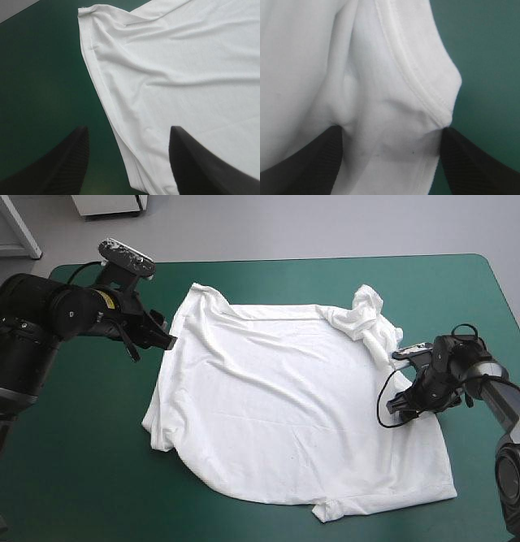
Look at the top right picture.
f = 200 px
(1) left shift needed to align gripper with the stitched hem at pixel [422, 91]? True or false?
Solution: False
